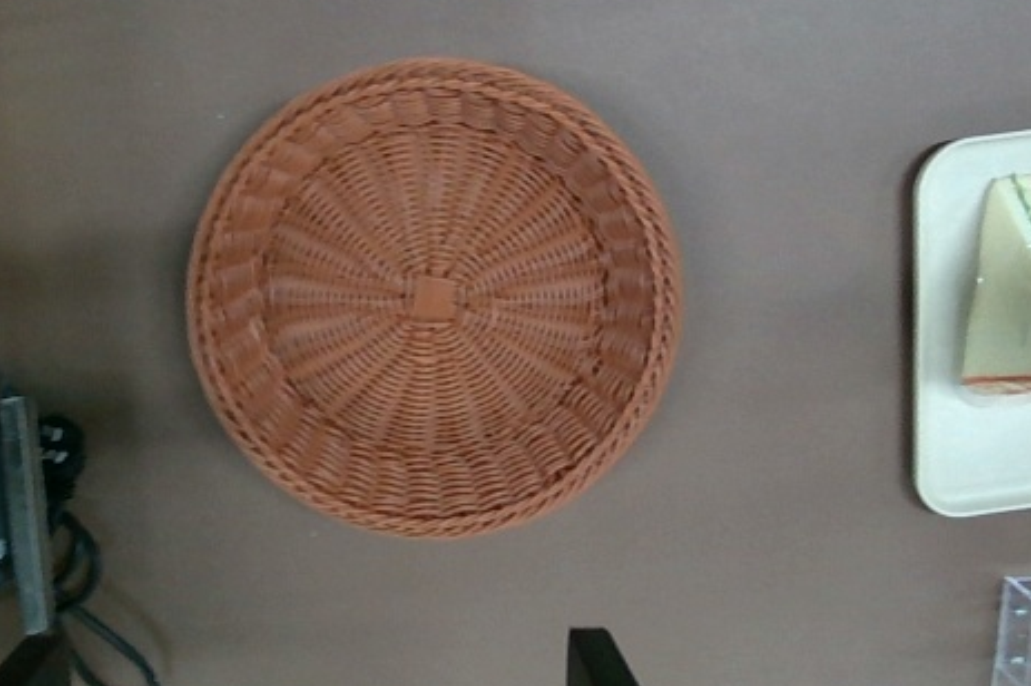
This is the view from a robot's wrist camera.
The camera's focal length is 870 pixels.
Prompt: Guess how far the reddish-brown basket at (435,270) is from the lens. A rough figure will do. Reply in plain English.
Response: The reddish-brown basket at (435,270) sits 550 mm from the camera.

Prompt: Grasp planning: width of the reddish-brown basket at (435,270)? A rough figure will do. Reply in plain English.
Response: Width-wise, the reddish-brown basket at (435,270) comes in at 293 mm.

